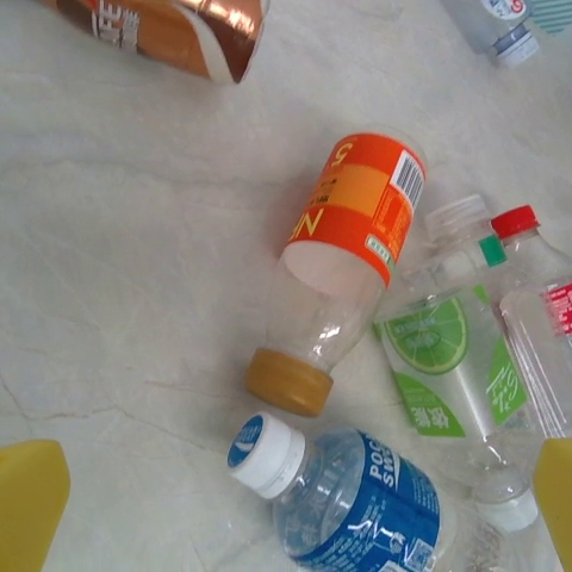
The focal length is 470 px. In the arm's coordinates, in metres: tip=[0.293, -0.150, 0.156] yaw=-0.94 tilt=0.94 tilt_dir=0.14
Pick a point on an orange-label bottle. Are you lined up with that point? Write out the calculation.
Orange-label bottle: at (346, 228)
Going straight down, the gripper lands at: (127, 458)
Offset right in the image ≈ 0.077 m
Offset up in the image ≈ 0.105 m
Image right, in the arm's axes = (cos(yaw), sin(yaw)) = (cos(-0.94), sin(-0.94)) = (0.590, -0.808)
Image up, in the arm's axes = (-sin(yaw), cos(yaw)) = (0.808, 0.590)
Move = offset right * image right + offset up * image up = 0.077 * (0.590, -0.808) + 0.105 * (0.808, 0.590) = (0.130, 0.000) m
New position = tip + move = (0.293, -0.150) + (0.130, 0.000) = (0.423, -0.150) m
Length of the move = sqrt(0.130^2 + 0.000^2) = 0.130 m
Lined up (within 0.02 m)? 0.130 >= 0.02, so no
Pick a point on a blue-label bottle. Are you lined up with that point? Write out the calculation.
Blue-label bottle: at (358, 507)
Going straight down, the gripper lands at: (127, 458)
Offset right in the image ≈ 0.076 m
Offset up in the image ≈ -0.018 m
Image right, in the arm's axes = (cos(yaw), sin(yaw)) = (cos(-0.94), sin(-0.94)) = (0.590, -0.808)
Image up, in the arm's axes = (-sin(yaw), cos(yaw)) = (0.808, 0.590)
Move = offset right * image right + offset up * image up = 0.076 * (0.590, -0.808) + (-0.018) * (0.808, 0.590) = (0.030, -0.072) m
New position = tip + move = (0.293, -0.150) + (0.030, -0.072) = (0.323, -0.222) m
Length of the move = sqrt(0.030^2 + (-0.072)^2) = 0.078 m
Lined up (within 0.02 m)? 0.078 >= 0.02, so no
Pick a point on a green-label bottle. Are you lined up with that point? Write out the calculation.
Green-label bottle: at (453, 359)
Going straight down, the gripper lands at: (127, 458)
Offset right in the image ≈ 0.146 m
Offset up in the image ≈ 0.048 m
Image right, in the arm's axes = (cos(yaw), sin(yaw)) = (cos(-0.94), sin(-0.94)) = (0.590, -0.808)
Image up, in the arm's axes = (-sin(yaw), cos(yaw)) = (0.808, 0.590)
Move = offset right * image right + offset up * image up = 0.146 * (0.590, -0.808) + 0.048 * (0.808, 0.590) = (0.125, -0.090) m
New position = tip + move = (0.293, -0.150) + (0.125, -0.090) = (0.418, -0.240) m
Length of the move = sqrt(0.125^2 + (-0.090)^2) = 0.154 m
Lined up (within 0.02 m)? 0.154 >= 0.02, so no
